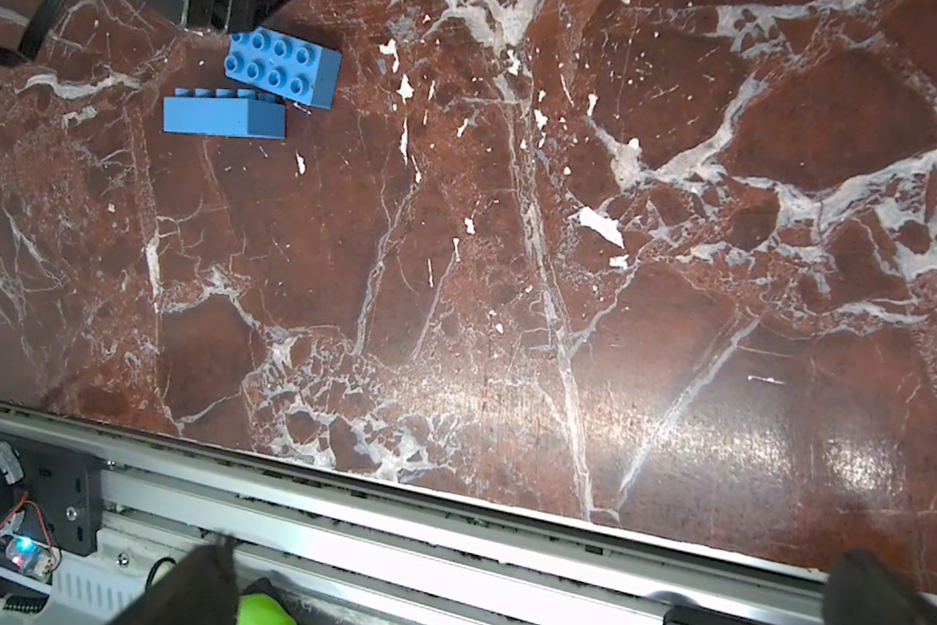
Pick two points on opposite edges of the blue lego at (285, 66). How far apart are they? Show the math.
True span ~ 6.8 cm
Edge pixels: (230, 49), (336, 82)
Span in the image = sqrt((336 - 230)**2 + (82 - 49)**2) = 111 px
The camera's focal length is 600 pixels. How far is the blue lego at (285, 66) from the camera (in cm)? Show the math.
Distance = focal length * true span / span in the image = 600 * 6.8 / 111 = 36.8 cm
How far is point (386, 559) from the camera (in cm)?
36.9
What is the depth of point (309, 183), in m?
0.37
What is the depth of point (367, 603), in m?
0.38
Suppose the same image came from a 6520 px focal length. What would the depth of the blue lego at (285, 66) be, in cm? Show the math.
Distance = focal length * true span / span in the image = 6520 * 6.8 / 111 = 399.4 cm
